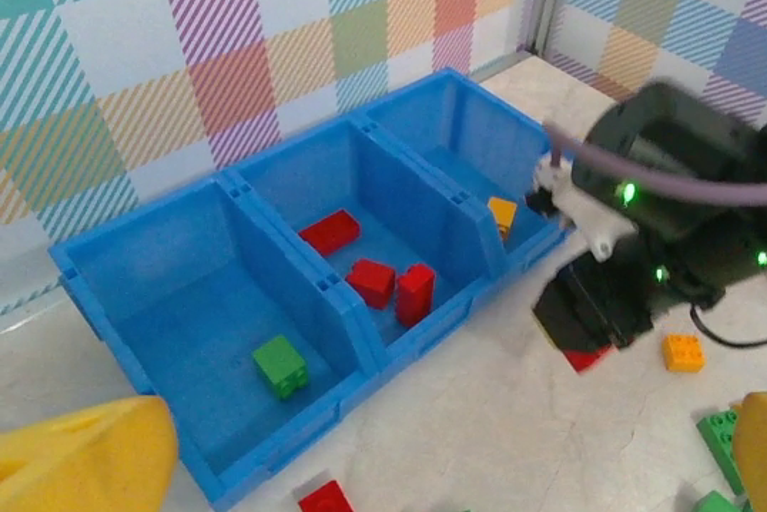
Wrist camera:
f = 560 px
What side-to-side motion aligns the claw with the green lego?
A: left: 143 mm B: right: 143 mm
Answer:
A: left: 143 mm
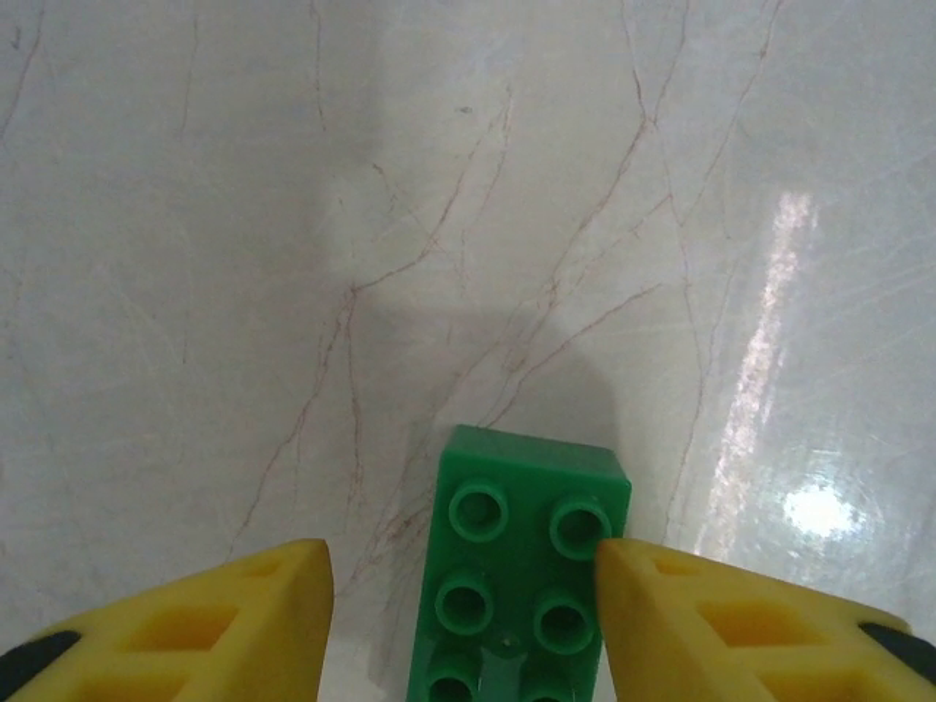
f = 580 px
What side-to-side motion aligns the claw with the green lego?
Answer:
right: 9 mm
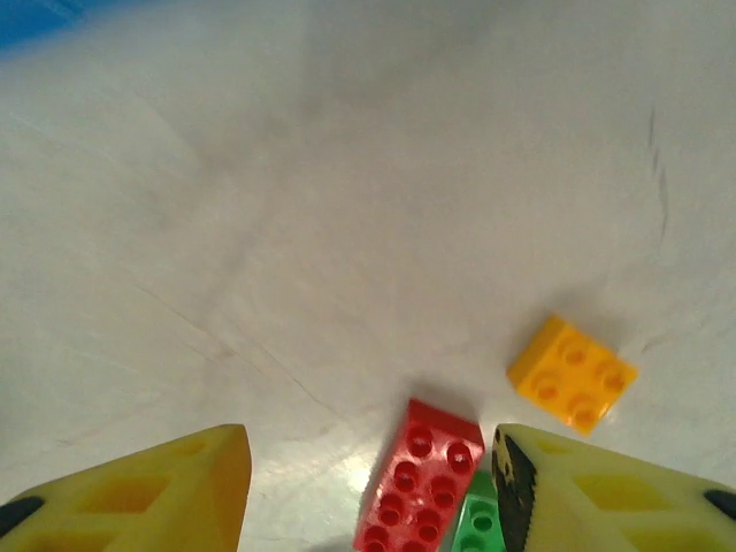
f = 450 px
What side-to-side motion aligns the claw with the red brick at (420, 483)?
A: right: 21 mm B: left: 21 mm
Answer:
A: right: 21 mm
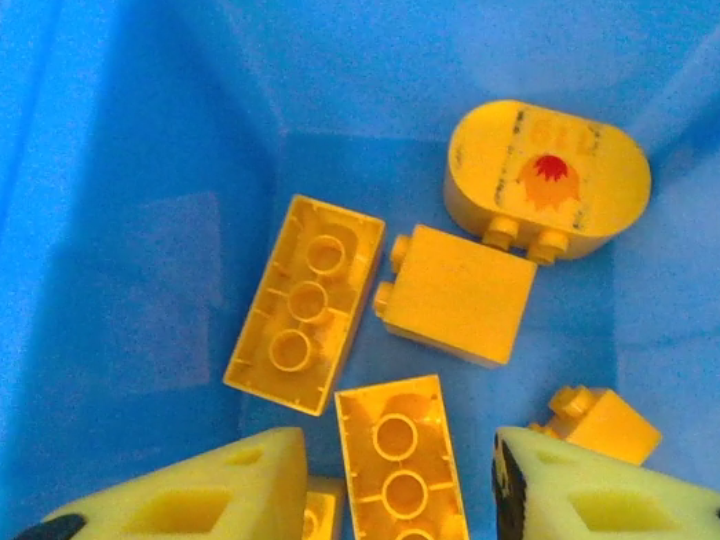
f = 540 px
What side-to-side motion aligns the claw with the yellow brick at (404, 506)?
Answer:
right: 2 mm
